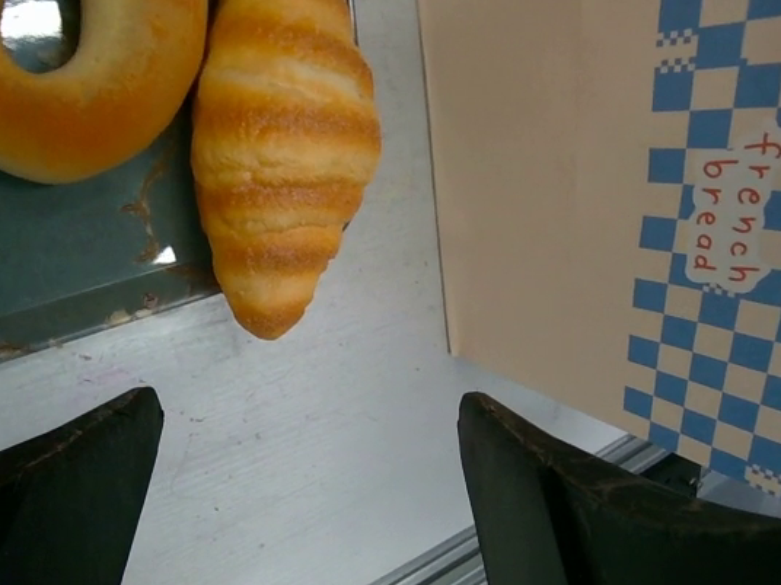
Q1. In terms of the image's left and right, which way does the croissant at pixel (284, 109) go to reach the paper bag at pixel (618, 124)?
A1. Right

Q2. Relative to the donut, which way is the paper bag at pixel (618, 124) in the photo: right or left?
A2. Right

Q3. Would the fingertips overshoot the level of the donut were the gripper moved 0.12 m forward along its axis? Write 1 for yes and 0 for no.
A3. 1

